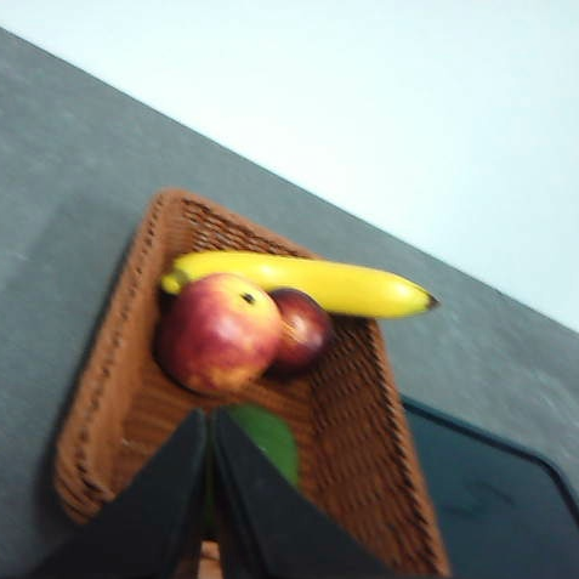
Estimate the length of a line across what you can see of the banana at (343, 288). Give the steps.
True size ≈ 19.0 cm
Edge pixels: (173, 267), (437, 301)
Size in pixels = √((437 - 173)² + (301 - 267)²) = 266 px
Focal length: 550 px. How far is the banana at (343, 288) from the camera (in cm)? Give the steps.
Distance = focal length · true size / size in pixels = 550 · 19.0 / 266 = 39.3 cm
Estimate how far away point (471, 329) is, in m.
0.679
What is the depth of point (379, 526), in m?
0.303
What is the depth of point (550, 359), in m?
0.739
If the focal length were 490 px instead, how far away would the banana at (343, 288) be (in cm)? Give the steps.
Distance = focal length · true size / size in pixels = 490 · 19.0 / 266 = 35.0 cm
